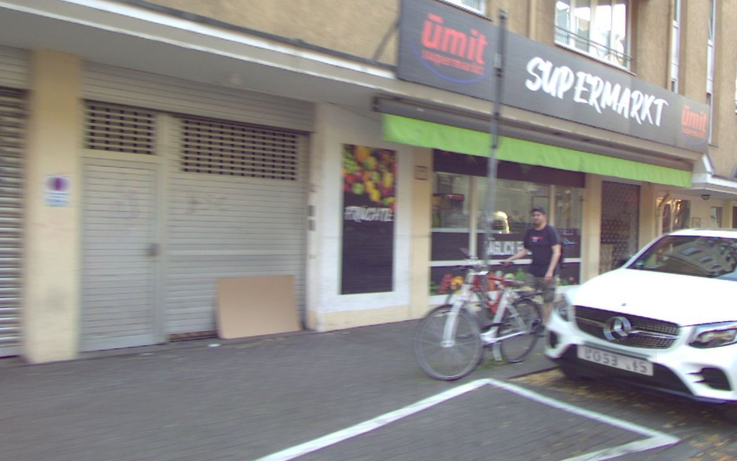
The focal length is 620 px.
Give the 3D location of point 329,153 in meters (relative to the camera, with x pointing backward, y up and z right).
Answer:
(-8.33, 1.00, -0.53)

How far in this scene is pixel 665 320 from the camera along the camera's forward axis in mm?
5017

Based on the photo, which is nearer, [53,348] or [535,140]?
[53,348]

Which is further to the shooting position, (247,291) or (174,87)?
(247,291)

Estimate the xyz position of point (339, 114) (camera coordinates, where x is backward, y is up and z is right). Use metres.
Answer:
(-8.43, 1.52, -0.39)

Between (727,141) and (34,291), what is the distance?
17.0 metres

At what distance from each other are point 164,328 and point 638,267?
5.34 m

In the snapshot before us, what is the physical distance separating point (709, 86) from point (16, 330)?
55.0ft

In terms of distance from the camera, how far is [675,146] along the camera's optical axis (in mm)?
12185

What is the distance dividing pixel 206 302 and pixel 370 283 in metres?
2.32

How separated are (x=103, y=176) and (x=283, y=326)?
286cm

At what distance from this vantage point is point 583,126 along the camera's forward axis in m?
10.2

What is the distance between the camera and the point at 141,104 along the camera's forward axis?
693 cm

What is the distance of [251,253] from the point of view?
8.05 m

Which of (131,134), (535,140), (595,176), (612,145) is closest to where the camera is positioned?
(131,134)

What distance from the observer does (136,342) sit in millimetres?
7107

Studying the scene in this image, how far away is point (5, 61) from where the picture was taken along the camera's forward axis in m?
6.07

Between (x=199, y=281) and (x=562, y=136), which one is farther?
(x=562, y=136)

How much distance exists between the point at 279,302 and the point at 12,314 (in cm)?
310

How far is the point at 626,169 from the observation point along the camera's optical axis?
37.1ft

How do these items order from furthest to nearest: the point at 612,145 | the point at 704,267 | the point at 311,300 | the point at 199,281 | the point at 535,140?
the point at 612,145 → the point at 535,140 → the point at 311,300 → the point at 199,281 → the point at 704,267

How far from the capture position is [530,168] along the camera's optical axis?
11347 mm

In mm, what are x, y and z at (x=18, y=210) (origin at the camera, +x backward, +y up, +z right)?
(-6405, 191, -3563)
